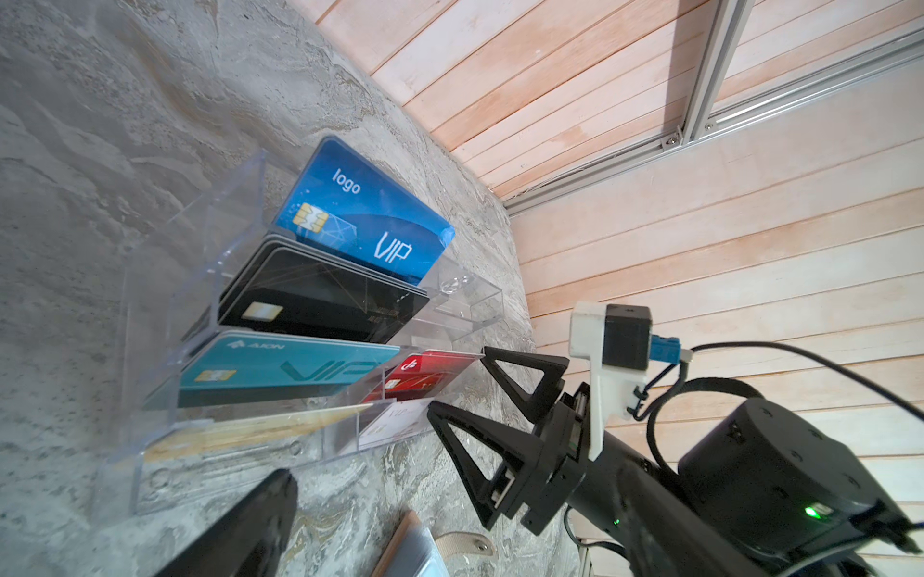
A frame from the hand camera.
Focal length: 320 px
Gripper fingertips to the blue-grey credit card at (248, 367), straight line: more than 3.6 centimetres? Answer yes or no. yes
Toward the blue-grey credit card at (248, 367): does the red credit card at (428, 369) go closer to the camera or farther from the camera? closer
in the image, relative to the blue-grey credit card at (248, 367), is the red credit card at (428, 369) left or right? right
